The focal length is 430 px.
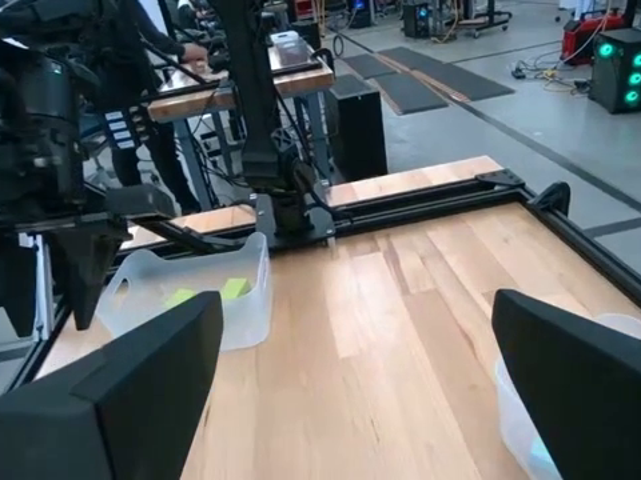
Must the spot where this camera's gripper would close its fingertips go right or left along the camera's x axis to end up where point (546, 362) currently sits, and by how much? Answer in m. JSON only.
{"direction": "right", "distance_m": 0.034}

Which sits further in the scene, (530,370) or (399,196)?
(399,196)

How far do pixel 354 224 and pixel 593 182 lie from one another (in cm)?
219.2

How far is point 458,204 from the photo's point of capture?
68.6 cm

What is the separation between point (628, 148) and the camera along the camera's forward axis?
258.6cm

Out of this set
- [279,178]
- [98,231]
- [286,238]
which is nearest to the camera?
[98,231]

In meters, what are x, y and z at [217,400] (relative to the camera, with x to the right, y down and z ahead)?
(-0.108, 0.169, 0.454)

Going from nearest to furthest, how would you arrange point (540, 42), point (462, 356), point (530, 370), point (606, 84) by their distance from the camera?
point (530, 370)
point (462, 356)
point (606, 84)
point (540, 42)

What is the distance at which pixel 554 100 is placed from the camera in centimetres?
345.0

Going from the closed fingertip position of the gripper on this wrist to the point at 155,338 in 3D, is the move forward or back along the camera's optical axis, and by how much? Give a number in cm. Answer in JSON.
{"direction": "back", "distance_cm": 3.1}

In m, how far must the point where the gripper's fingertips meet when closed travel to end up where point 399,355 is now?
0.380

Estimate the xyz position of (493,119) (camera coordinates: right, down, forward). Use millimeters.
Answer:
(1325, -925, 3275)

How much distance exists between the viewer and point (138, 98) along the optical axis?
182.5cm

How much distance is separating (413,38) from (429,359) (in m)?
6.334

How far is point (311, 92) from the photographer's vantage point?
6.160ft

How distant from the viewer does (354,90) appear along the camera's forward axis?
2.485 meters

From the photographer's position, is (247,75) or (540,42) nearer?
(247,75)

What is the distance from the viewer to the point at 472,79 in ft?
13.908

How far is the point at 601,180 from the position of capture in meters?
2.303

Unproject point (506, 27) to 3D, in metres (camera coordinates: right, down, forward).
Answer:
(2.509, -2.865, 5.722)

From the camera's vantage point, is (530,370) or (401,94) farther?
(401,94)

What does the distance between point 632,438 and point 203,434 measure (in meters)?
0.423

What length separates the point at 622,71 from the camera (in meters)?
2.987

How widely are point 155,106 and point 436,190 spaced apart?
1.419m

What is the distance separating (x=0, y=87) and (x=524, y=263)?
1.857ft

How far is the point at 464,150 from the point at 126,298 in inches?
106.96

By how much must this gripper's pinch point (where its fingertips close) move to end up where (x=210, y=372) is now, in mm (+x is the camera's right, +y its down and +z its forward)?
(-37, 13, -9)
